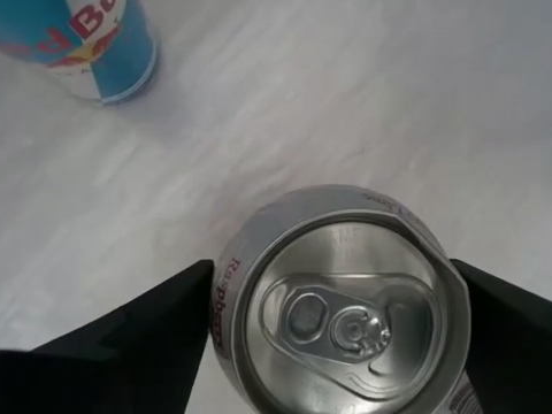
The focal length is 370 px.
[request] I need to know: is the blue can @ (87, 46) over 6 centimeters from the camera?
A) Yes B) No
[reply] A
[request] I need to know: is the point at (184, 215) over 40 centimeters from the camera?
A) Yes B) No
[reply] B
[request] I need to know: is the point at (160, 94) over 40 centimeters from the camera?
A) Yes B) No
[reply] B
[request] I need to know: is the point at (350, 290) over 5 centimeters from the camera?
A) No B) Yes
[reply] B
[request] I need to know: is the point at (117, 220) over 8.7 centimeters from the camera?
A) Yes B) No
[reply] A
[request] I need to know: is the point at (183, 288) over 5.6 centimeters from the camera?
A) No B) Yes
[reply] B
